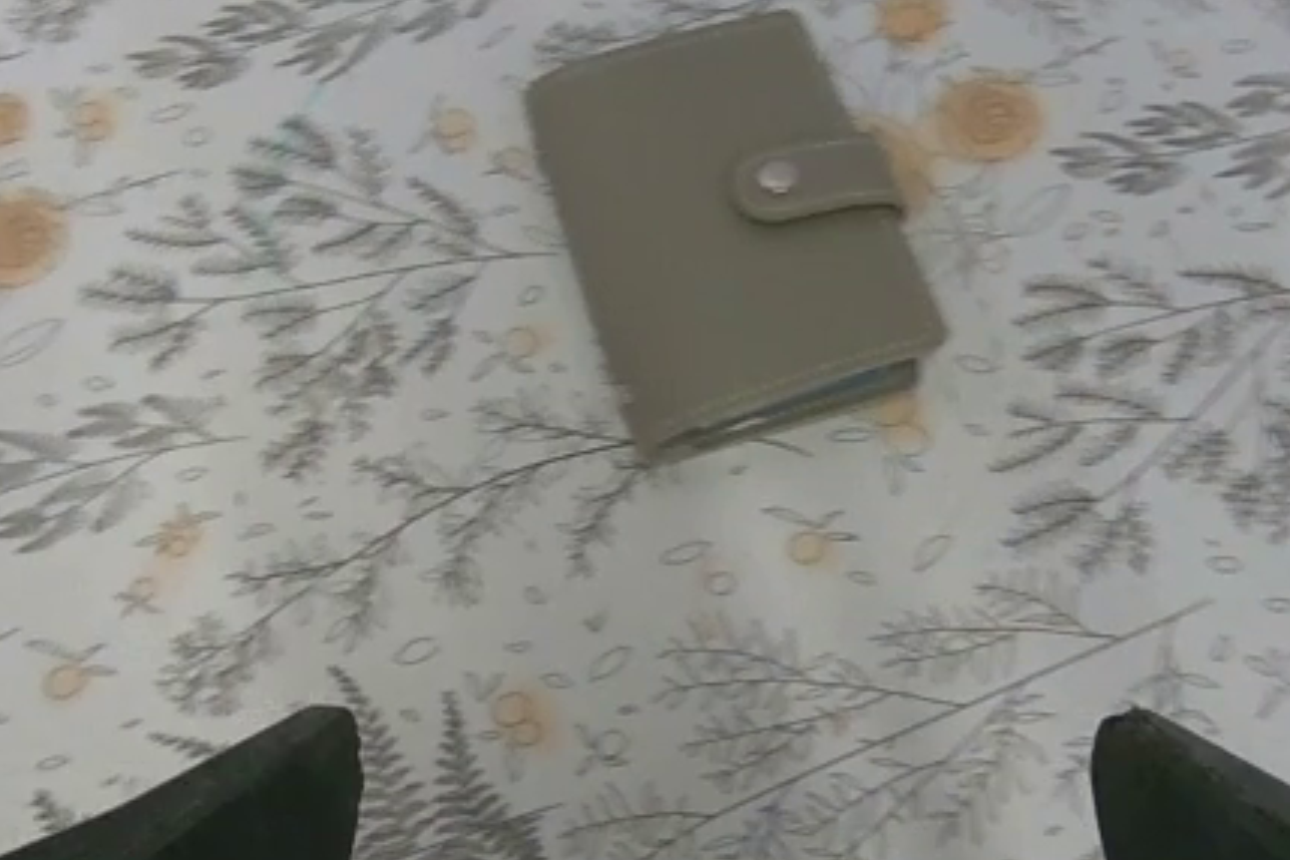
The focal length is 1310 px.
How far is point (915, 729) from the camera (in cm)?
29.6
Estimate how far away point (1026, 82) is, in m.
0.349
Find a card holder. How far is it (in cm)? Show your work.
Pixel: (732, 224)
Endpoints: (579, 275), (891, 175)
Size in pixels = √((891 - 579)² + (275 - 175)²) = 328 px
Physical size ≈ 8.0 cm
Distance = focal length × physical size / size in pixels = 1310 × 8.0 / 328 = 32.0 cm
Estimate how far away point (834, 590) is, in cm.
30.6
